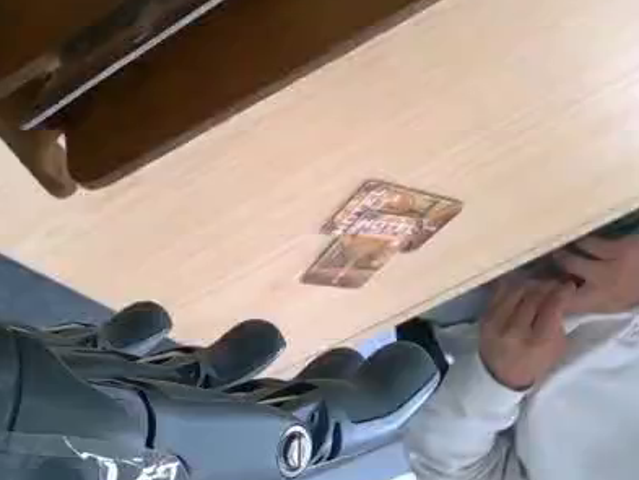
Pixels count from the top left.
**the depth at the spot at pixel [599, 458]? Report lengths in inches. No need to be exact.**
34 inches

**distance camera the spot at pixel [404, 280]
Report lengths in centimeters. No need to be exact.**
56 centimeters

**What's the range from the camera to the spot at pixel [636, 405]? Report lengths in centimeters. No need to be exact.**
87 centimeters

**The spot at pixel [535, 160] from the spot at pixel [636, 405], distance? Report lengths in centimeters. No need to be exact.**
52 centimeters

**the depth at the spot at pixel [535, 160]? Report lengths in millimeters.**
469 millimeters

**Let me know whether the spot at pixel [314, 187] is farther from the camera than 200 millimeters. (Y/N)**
Y

